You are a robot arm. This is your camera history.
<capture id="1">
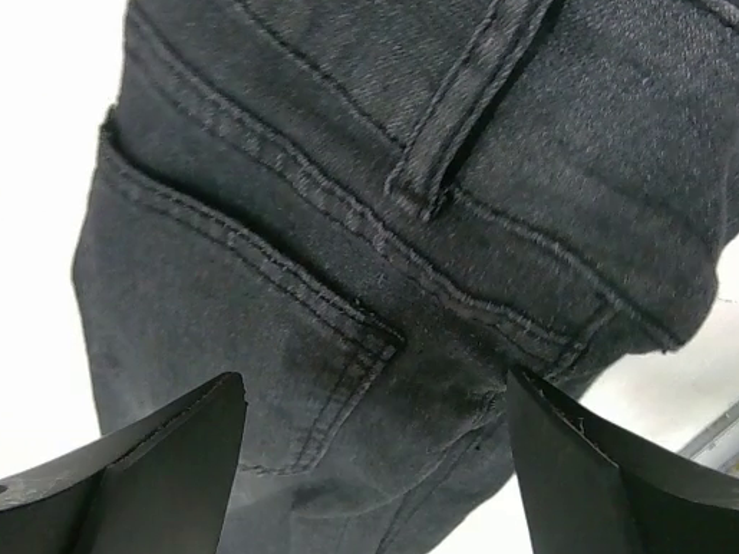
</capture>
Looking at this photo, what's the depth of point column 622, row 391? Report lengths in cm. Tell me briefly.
19.7cm from the camera.
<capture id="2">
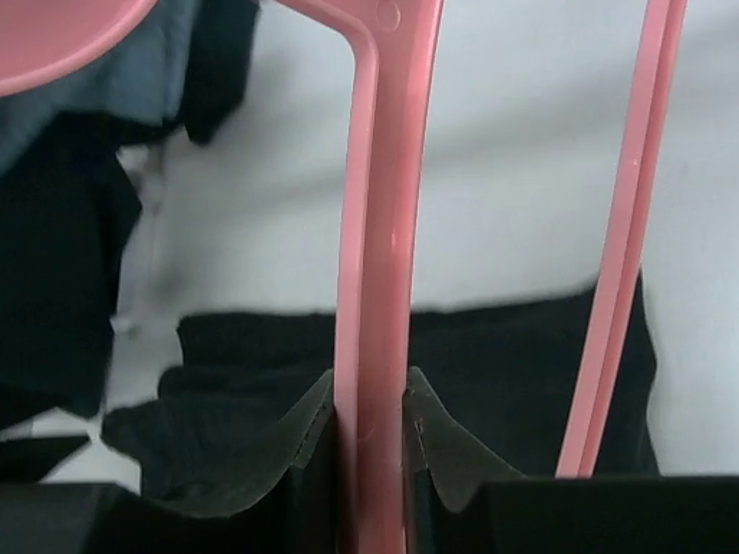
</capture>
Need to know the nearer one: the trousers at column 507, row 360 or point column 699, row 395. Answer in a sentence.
Pretty sure it's point column 699, row 395.
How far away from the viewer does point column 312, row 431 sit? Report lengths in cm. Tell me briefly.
9.8cm, roughly.
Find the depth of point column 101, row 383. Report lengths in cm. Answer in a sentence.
The depth is 67.6cm.
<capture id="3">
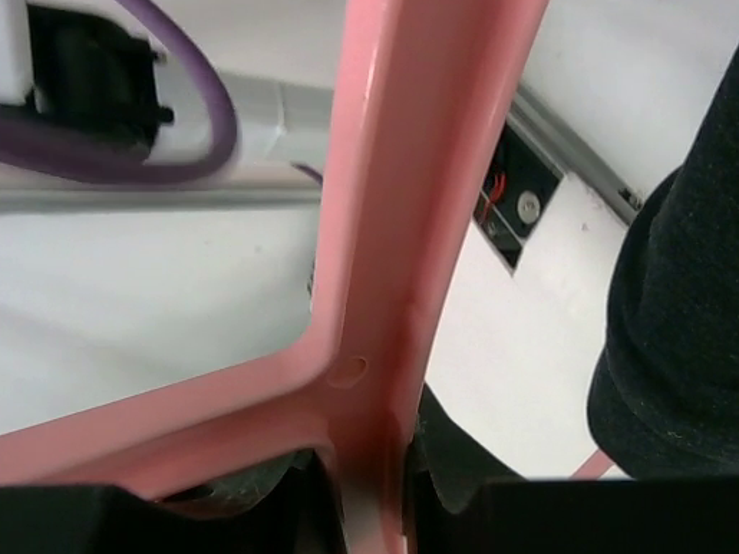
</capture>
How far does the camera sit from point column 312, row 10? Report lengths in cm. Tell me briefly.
Looks like 72.6cm.
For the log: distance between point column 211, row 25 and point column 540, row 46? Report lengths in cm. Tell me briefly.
39.2cm or so.
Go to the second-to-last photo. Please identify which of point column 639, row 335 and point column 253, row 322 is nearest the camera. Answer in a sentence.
Point column 639, row 335 is nearer.
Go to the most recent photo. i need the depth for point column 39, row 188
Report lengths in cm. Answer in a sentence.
The depth is 67.5cm.
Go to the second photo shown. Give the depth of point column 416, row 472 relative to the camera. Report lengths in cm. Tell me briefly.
8.0cm from the camera.
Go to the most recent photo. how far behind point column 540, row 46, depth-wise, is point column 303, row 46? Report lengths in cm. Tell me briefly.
23.5cm.
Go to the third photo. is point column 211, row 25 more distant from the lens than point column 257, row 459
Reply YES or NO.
YES.
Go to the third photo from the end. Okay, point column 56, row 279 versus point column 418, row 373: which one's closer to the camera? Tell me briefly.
Closer: point column 418, row 373
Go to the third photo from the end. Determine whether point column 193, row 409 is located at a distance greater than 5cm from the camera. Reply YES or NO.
YES.
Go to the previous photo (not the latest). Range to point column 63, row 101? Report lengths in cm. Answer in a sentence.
It's 45.4cm away.
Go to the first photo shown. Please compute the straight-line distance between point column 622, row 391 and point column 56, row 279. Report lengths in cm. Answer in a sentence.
It's about 30.3cm.
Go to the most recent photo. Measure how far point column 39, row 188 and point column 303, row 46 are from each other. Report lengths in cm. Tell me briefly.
Approximately 36.6cm.
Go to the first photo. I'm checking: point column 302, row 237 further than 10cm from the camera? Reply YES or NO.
YES.
